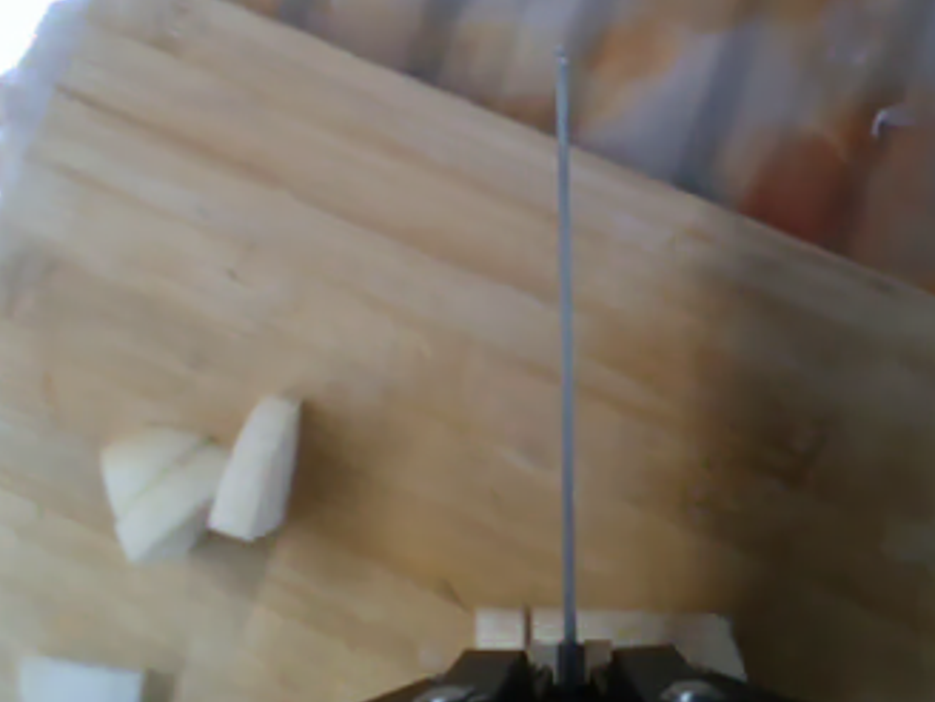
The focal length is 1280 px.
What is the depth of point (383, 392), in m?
0.326
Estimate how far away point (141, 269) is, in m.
0.331
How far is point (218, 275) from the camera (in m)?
0.330
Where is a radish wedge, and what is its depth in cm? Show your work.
Location: (257, 477)
Edges: (239, 539), (284, 401)
Size in pixels = sqrt((284 - 239)^2 + (539 - 401)^2) = 145 px
Actual size ≈ 3.6 cm
Depth = focal length * actual size / size in pixels = 1280 * 3.6 / 145 = 31.8 cm
